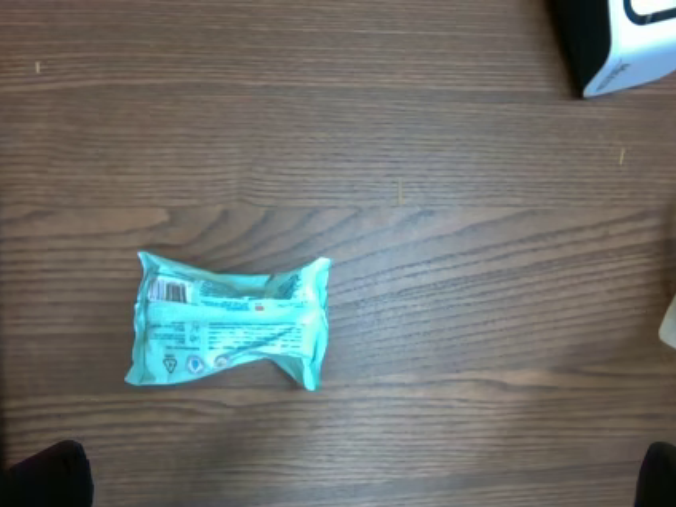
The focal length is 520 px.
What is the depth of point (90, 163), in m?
0.344
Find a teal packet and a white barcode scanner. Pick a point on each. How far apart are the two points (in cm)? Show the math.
Teal packet: at (217, 321), depth ≈ 31.9 cm
White barcode scanner: at (632, 39), depth ≈ 34.7 cm
Offset across the image ≈ 33.1 cm
Depth offset = 34.7 − 31.9 = 2.8 cm
Distance = √(offset across the image² + depth offset²) = √(33.1² + 2.8²) = 33.2 cm
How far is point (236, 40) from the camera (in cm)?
36.6
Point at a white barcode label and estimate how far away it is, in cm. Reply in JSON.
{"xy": [168, 289], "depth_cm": 32.2}
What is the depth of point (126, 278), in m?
0.342
